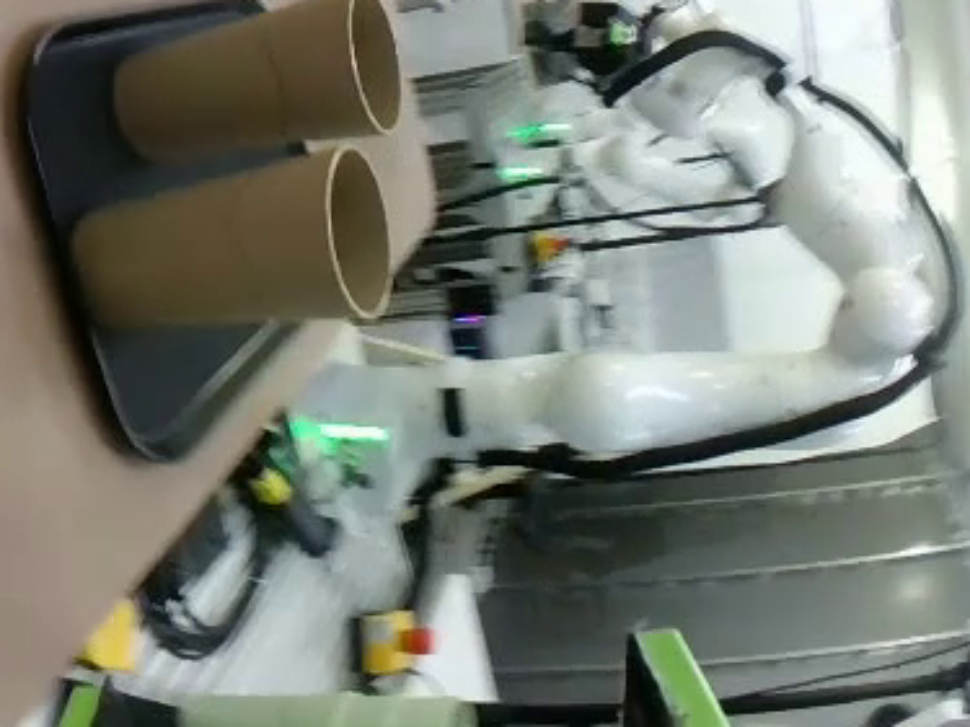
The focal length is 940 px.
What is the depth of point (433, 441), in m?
1.035
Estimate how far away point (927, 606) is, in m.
3.172
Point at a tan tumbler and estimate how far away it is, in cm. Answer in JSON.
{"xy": [280, 239], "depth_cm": 42.2}
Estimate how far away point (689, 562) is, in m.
3.699
